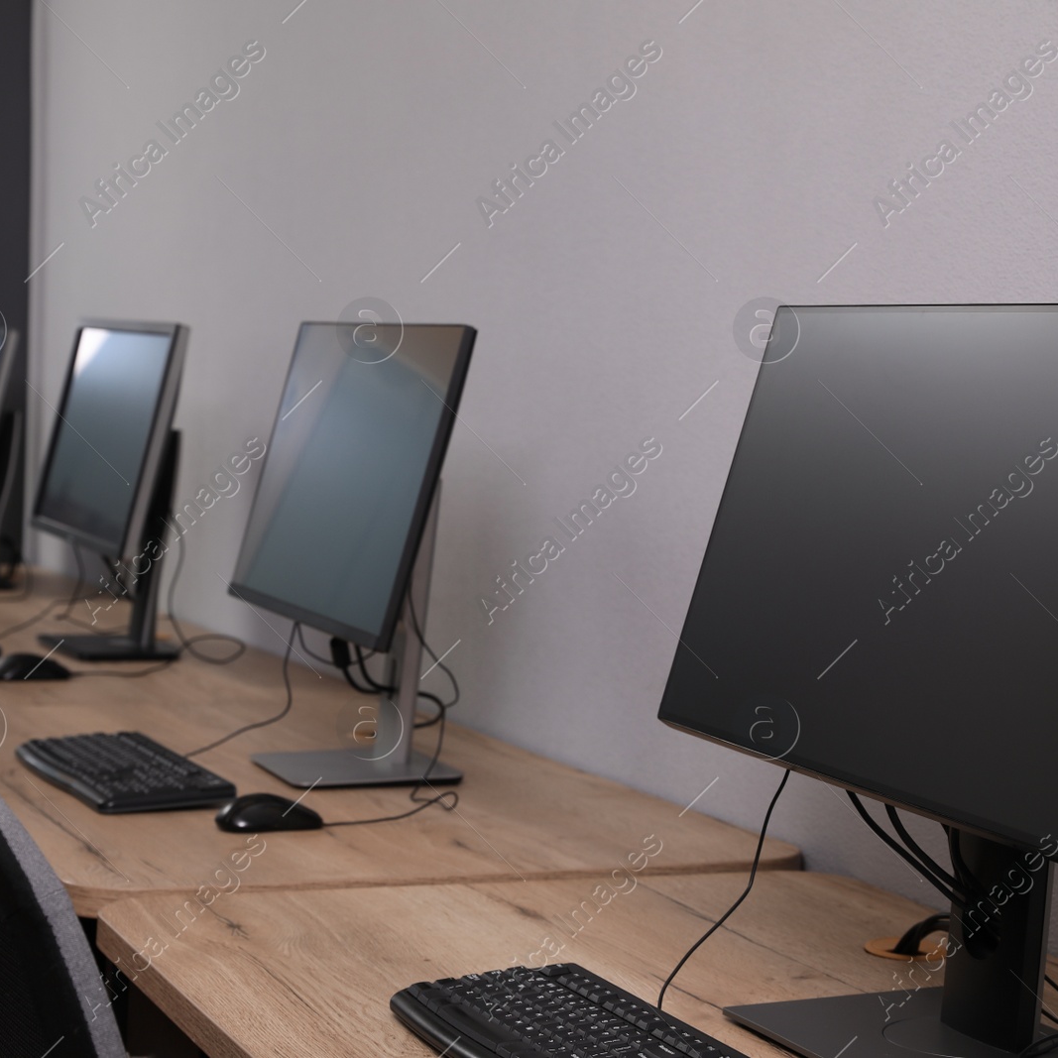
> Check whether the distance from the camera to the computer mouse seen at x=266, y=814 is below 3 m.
yep
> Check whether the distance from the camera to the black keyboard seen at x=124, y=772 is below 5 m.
yep
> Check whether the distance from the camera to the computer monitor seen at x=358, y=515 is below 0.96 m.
nope
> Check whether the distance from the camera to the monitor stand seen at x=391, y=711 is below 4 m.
yep
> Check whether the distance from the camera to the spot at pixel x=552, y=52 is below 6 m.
yep
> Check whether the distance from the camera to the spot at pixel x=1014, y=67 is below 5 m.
yep
